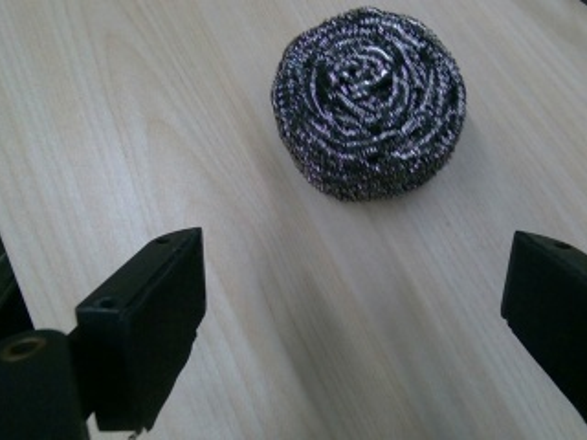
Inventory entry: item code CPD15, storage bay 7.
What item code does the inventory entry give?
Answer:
The item code is CPD15.
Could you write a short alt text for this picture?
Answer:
A round, wiry metal scourer sits on a pale wood-grain surface in front of a robot gripper.
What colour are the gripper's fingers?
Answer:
The gripper's fingers are black.
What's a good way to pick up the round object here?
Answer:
Squeeze it gently from both sides, since its coiled wire can squash out of shape or snag.
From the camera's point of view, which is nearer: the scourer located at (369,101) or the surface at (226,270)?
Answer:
The scourer located at (369,101).
